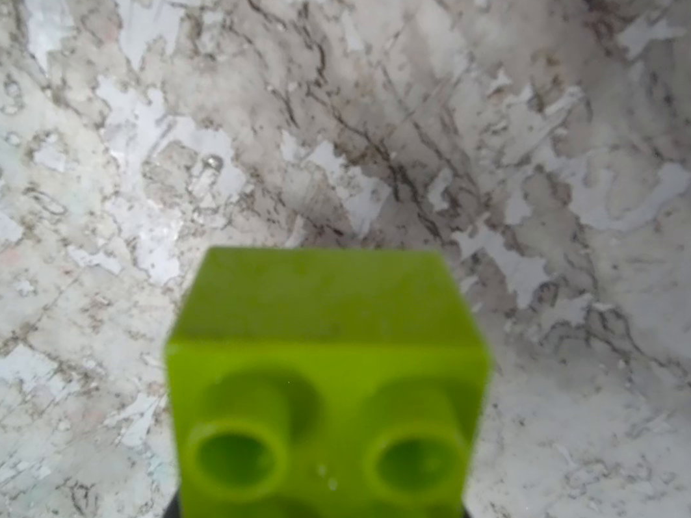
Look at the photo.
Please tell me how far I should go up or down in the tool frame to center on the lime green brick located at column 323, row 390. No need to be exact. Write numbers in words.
up: forty-four millimetres

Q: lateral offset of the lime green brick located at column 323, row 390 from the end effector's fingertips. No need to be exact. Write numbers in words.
right: two millimetres

